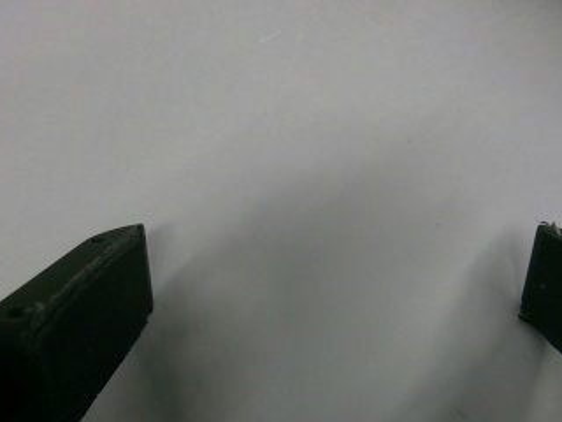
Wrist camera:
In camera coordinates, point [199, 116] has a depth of 134 millimetres.
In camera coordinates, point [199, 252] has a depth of 114 millimetres.
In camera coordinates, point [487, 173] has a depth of 118 millimetres.
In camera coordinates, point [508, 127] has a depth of 125 millimetres.
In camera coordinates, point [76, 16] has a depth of 159 millimetres.
